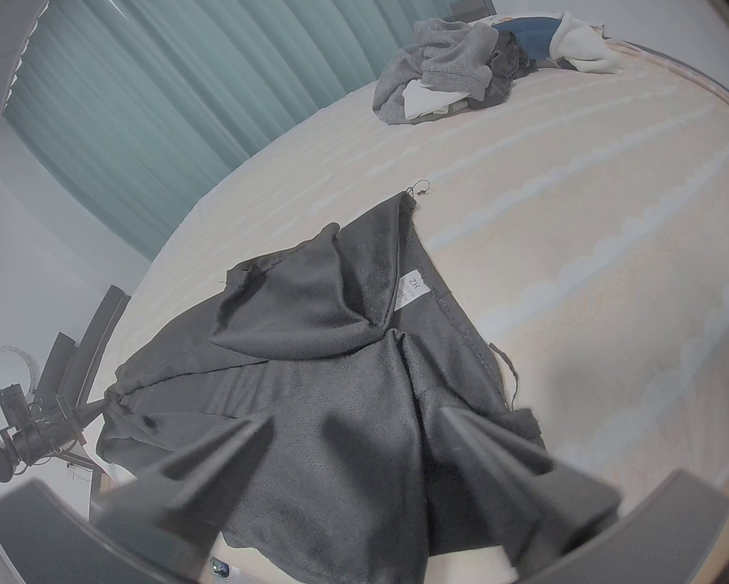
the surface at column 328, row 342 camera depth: 14 cm
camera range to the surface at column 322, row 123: 67 cm
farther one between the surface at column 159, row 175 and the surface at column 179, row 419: the surface at column 159, row 175
